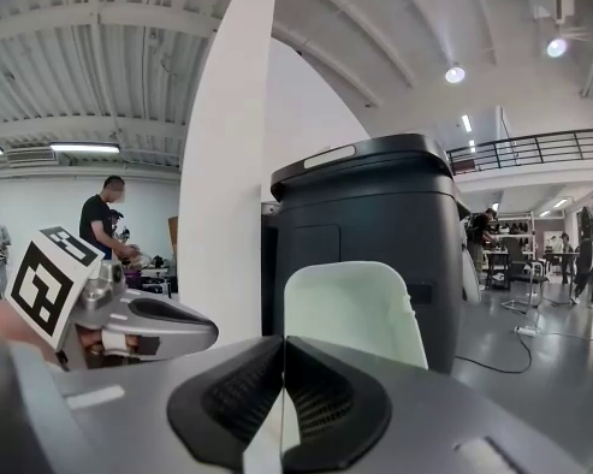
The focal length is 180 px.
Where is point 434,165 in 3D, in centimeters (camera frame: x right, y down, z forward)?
(29.8, -15.7, 33.1)

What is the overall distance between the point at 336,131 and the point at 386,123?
4.014 m

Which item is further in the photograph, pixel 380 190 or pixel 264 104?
pixel 264 104

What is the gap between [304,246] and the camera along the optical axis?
50.2 centimetres

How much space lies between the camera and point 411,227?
35.3 centimetres

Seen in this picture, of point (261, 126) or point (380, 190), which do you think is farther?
point (261, 126)

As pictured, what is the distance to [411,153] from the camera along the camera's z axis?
32.0 cm

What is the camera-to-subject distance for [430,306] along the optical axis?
1.037 ft

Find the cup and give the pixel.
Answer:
(355, 312)

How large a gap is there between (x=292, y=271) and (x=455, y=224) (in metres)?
0.429

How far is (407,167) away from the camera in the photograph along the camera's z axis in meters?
0.359

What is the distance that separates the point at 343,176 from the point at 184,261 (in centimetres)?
45.3

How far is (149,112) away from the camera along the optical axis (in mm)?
1765

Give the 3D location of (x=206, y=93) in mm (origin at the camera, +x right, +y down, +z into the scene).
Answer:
(-275, -458, 454)

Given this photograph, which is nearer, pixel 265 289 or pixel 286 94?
pixel 265 289

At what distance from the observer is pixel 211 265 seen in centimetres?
45.9

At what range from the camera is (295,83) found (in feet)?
6.003

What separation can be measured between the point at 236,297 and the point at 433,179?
1.929 ft
